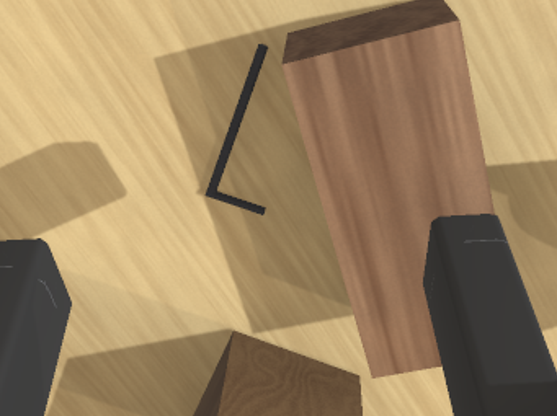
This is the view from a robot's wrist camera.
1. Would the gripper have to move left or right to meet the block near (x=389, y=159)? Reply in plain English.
Hmm, right.
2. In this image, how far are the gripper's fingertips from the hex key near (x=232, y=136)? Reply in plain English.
7.9 centimetres from the fingertips.
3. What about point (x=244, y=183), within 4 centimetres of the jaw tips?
No.
